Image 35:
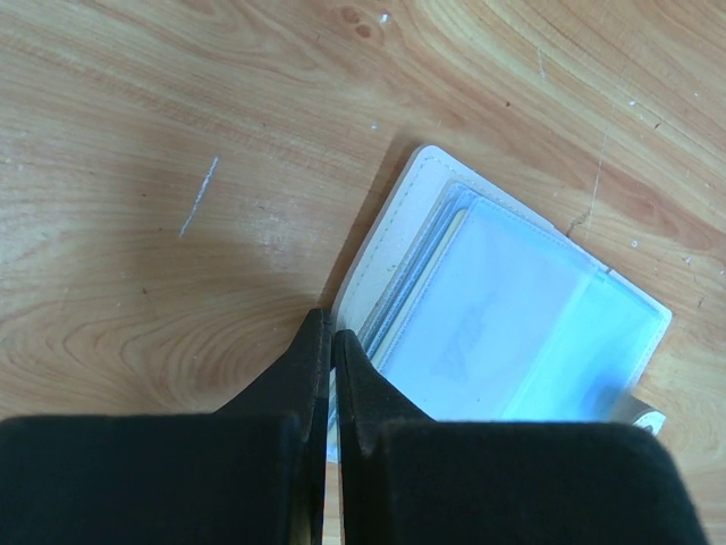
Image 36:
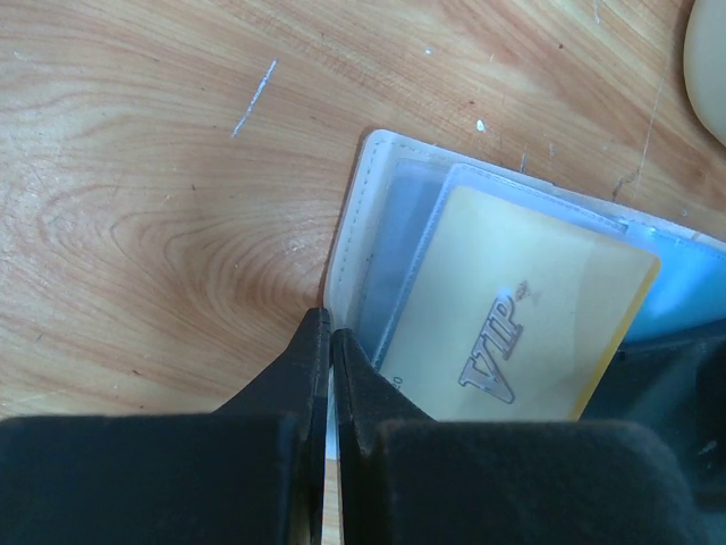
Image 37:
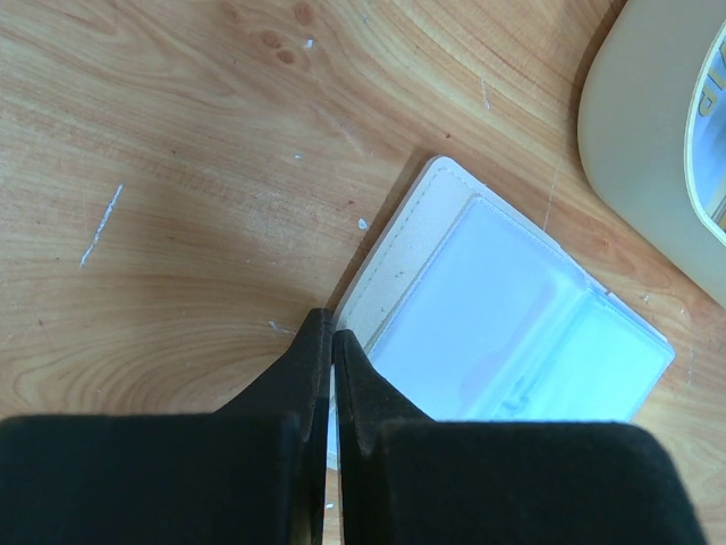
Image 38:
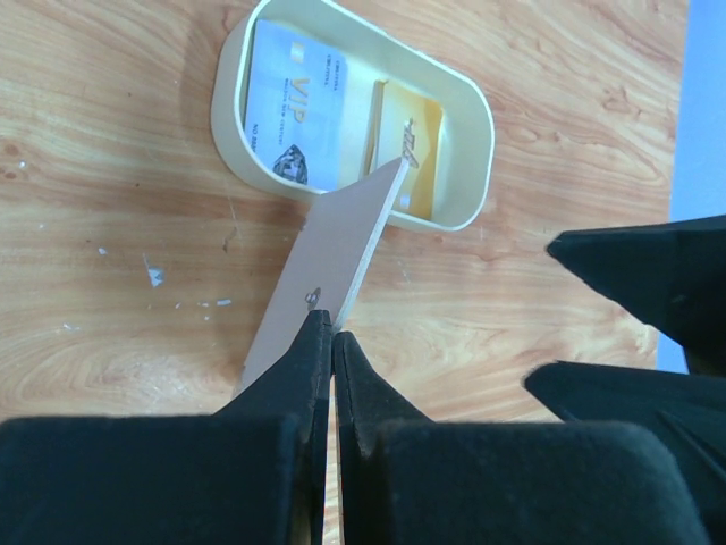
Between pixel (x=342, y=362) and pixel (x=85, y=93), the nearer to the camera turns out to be pixel (x=342, y=362).
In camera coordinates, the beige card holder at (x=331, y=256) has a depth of 17 centimeters.
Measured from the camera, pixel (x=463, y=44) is 38 centimeters away.
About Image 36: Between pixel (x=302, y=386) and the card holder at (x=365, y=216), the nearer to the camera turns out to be pixel (x=302, y=386).
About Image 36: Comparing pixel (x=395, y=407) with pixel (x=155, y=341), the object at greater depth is pixel (x=155, y=341).
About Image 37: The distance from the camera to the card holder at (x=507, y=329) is 19 centimeters.
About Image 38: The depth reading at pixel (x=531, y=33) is 44 centimeters.
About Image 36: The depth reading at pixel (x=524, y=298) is 15 centimeters.
